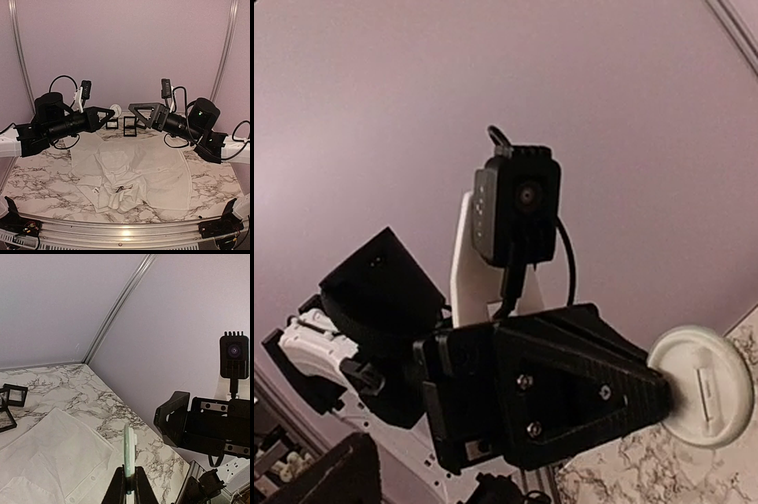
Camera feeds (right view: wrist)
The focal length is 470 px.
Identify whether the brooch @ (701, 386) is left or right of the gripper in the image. right
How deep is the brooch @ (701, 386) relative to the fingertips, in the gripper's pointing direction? 4cm
